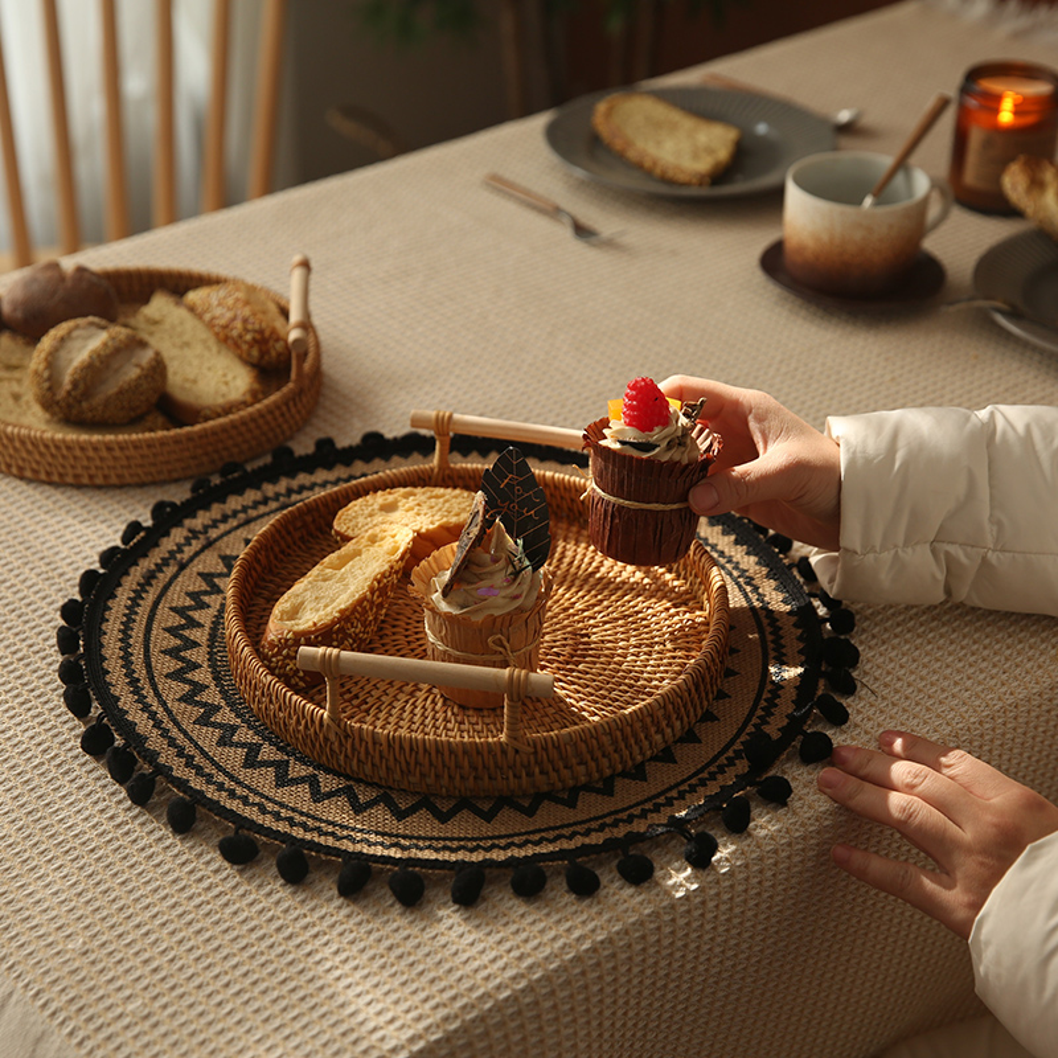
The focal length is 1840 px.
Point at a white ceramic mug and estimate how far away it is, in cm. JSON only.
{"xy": [852, 228], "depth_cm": 126.4}
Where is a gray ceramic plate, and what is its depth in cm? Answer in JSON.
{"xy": [735, 109], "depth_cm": 157.8}
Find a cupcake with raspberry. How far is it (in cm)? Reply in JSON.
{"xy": [646, 475], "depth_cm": 91.8}
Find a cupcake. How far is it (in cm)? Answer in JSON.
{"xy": [491, 581], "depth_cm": 89.0}
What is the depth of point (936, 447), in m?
1.020
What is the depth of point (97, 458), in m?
1.104
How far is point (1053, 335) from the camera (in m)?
1.241
